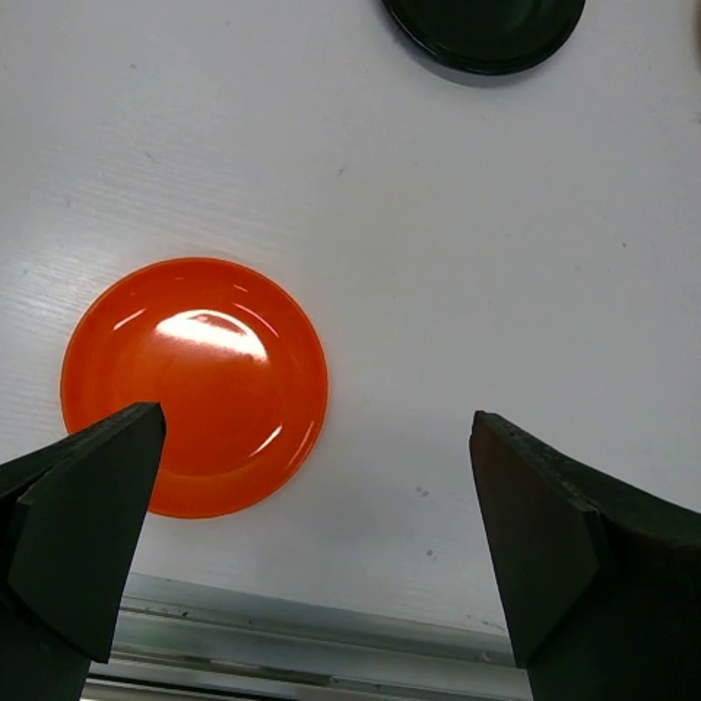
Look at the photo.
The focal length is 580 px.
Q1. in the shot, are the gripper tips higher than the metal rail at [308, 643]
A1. Yes.

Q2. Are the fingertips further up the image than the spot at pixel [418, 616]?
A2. Yes.

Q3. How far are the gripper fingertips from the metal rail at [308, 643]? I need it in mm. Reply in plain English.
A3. Distance from the claw tips to the metal rail at [308, 643] is estimated at 262 millimetres.

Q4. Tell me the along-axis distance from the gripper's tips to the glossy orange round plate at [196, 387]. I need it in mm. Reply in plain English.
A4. The along-axis distance from the fingertips to the glossy orange round plate at [196, 387] works out to 119 millimetres.

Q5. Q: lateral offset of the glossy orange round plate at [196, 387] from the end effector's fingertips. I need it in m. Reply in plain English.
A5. To be in line with the glossy orange round plate at [196, 387], the fingertips should slide 0.078 metres to the left.

